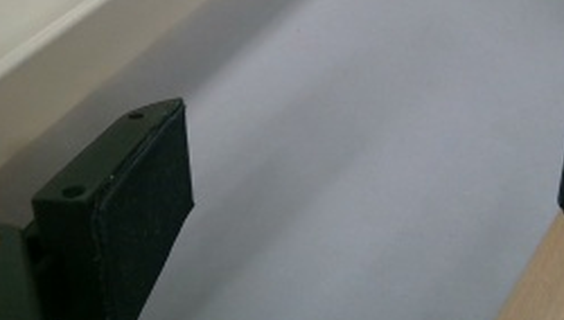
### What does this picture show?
A close view of a dark gripper finger over an empty, plain grey surface, with a pale edge at top left and a tan strip at bottom right.

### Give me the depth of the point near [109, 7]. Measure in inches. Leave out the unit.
4.3

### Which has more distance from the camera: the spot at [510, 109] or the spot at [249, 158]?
spot at [510, 109]

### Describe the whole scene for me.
A dark gripper finger with a flat pad comes in from the left, and a sliver of another dark part shows at the right edge. Behind them is a plain greyish surface with soft shadows and nothing resting on it. A pale raised edge runs across the top left corner, and a tan, wood-coloured strip is in the bottom right corner.

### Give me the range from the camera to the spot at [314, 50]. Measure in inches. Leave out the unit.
6.8

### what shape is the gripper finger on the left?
Blocky, with a flat inner face

